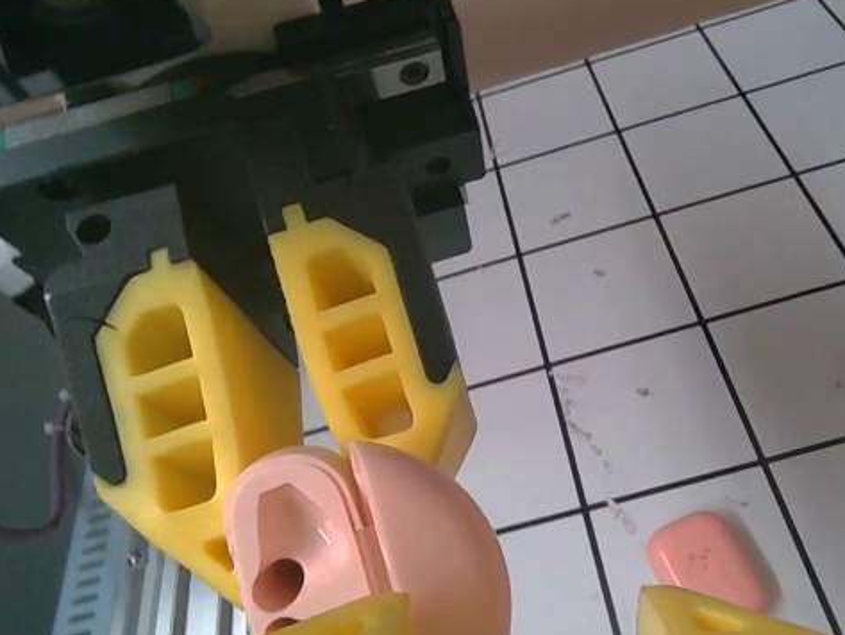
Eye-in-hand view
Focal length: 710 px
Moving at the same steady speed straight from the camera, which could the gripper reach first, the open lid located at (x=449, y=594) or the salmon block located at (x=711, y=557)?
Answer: the open lid
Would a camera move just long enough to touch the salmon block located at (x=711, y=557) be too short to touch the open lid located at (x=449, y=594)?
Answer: no
